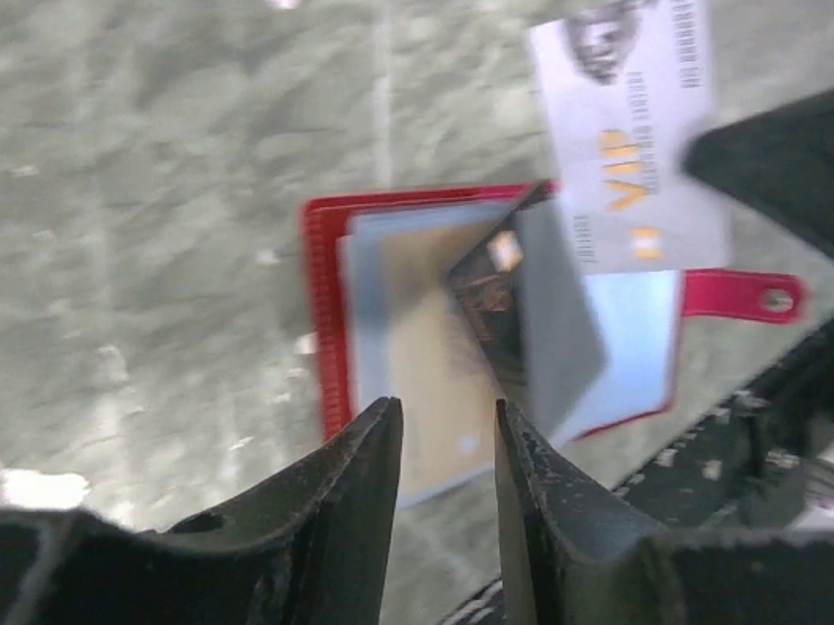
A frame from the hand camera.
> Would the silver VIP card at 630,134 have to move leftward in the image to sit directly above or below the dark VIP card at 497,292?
Yes
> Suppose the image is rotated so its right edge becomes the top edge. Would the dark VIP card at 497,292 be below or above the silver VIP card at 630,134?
Below
